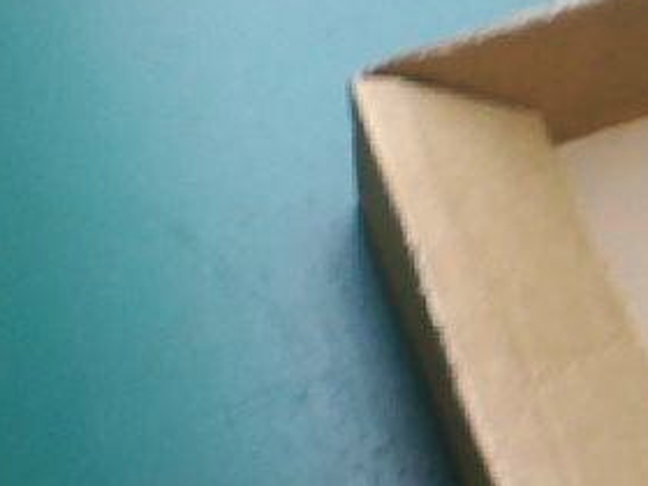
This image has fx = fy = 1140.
Find the real distance, not the image one, between the spot at 149,209 and the spot at 278,477.
Options: 119 mm | 20 mm | 36 mm | 65 mm
119 mm
The spot at 72,373 is how far from the camera?
Options: 638 mm | 949 mm | 430 mm | 289 mm
430 mm
So how far away from us is the spot at 630,160 in this picture?
Options: 788 mm | 450 mm
450 mm
